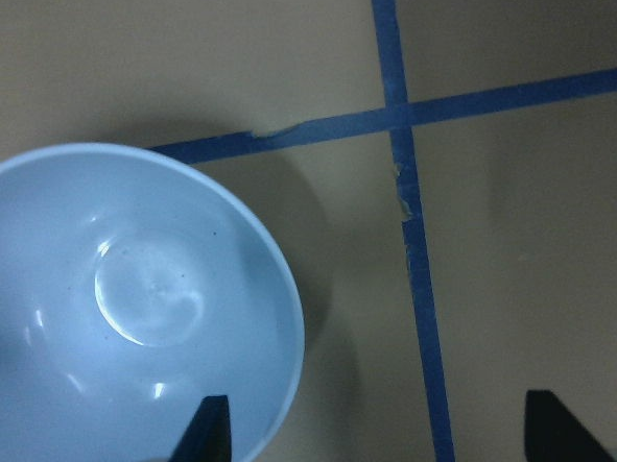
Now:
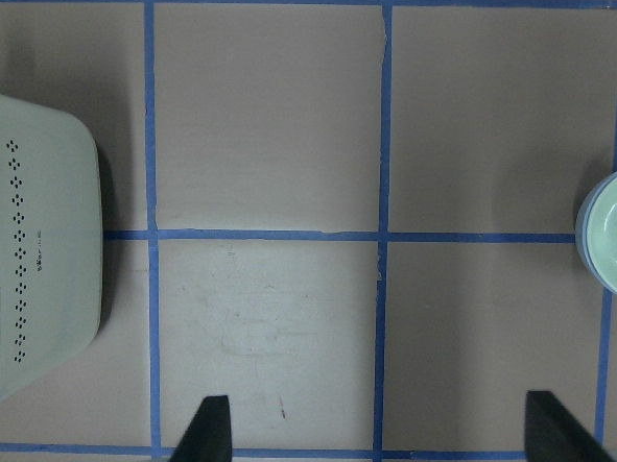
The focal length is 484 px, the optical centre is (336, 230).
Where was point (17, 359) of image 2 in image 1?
out of view
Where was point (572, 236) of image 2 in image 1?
out of view
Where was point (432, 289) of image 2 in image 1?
[533, 219]
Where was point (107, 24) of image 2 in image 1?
out of view
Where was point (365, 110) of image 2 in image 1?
out of view
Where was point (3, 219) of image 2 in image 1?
out of view
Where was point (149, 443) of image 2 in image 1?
out of view
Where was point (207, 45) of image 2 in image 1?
out of view
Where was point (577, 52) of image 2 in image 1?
out of view
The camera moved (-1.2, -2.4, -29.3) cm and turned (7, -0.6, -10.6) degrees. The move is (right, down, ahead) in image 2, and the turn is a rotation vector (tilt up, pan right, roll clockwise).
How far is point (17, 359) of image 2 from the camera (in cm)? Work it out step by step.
In image 1: out of view, so can't triangulate
Depth ~ 36.6 cm
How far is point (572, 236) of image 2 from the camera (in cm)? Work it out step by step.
In image 1: out of view, so can't triangulate
Depth ~ 50.9 cm
